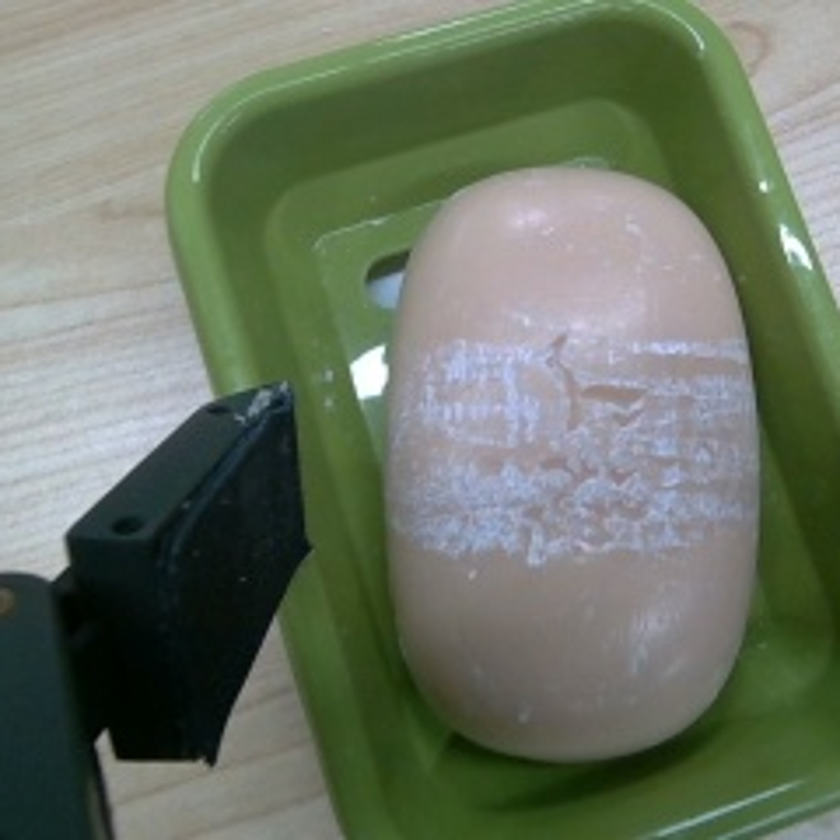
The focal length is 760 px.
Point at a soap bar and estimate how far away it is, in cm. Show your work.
Location: (572, 400)
Endpoints: (572, 169), (572, 757)
Span in the image = 757 - 169 = 588 px
True span: about 8.6 cm
Depth = focal length * true span / span in the image = 760 * 8.6 / 588 = 11.1 cm
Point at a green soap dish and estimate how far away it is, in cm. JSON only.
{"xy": [327, 152], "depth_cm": 12.2}
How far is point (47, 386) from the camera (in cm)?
14.1
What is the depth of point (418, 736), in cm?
11.8
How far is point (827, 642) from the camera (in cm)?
12.4
